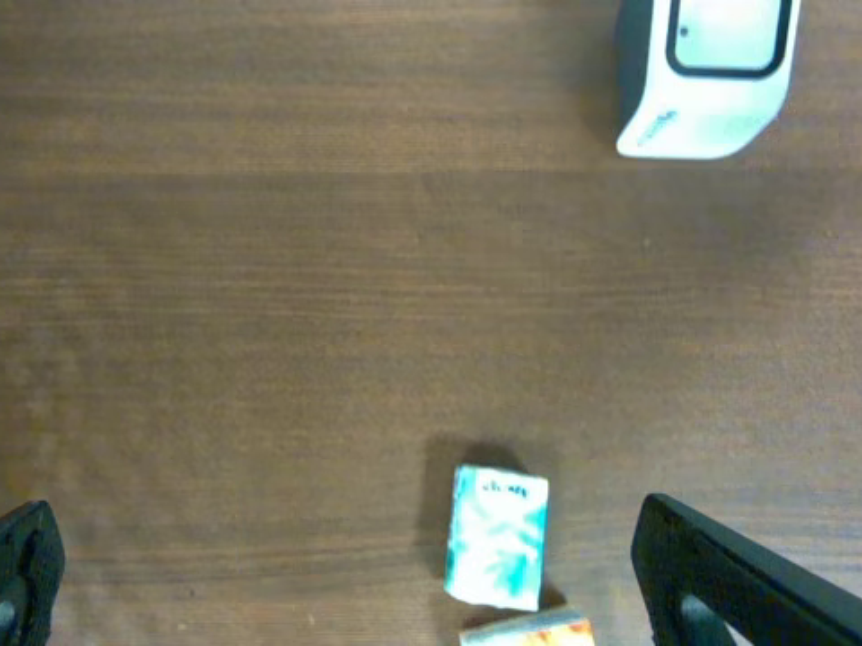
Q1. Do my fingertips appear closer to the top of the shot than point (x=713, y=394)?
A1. no

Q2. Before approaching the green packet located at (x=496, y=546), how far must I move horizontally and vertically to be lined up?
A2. 8 cm to the right; 19 cm down

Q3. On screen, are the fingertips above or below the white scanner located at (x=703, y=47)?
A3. below

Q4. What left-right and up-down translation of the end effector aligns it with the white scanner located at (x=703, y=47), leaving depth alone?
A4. 22 cm to the right; 7 cm up

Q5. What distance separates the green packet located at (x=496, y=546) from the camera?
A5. approx. 34 cm

